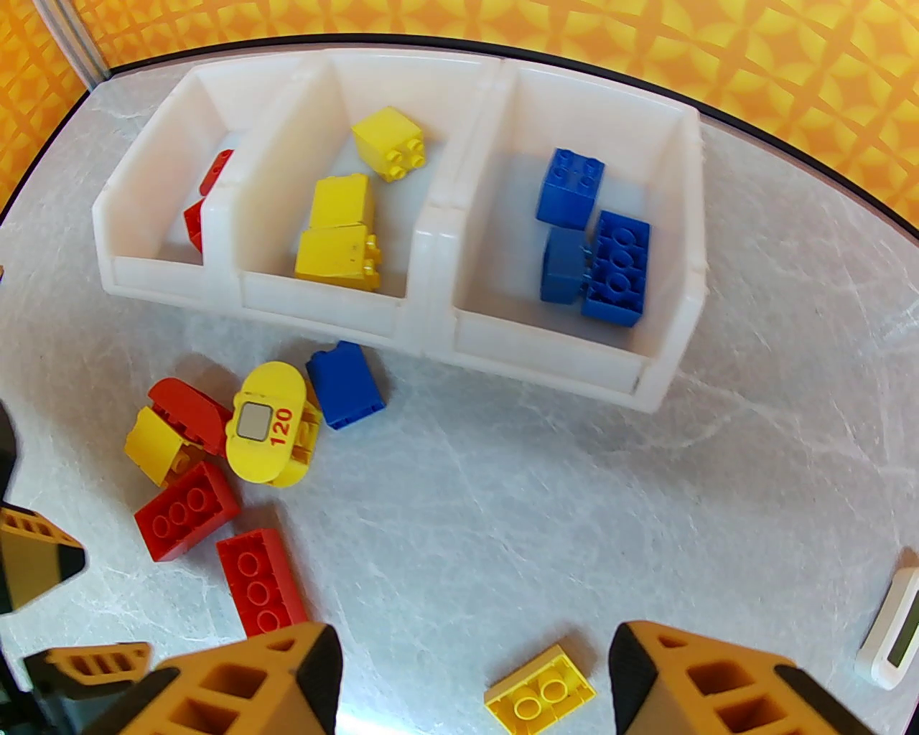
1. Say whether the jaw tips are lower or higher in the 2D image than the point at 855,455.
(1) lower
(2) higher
1
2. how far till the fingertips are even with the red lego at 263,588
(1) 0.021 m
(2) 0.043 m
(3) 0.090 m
3
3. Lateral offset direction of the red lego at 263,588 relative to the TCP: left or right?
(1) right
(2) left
2
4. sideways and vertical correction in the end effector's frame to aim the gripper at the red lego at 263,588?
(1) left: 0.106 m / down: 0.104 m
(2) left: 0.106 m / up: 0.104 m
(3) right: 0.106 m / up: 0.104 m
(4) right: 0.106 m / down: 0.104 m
1
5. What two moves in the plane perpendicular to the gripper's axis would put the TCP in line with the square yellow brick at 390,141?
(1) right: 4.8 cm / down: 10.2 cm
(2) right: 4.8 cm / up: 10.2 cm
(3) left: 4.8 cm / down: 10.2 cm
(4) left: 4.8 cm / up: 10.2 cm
4
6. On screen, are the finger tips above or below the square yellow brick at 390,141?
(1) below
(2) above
1
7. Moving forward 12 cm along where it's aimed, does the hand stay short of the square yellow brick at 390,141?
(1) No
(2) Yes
2
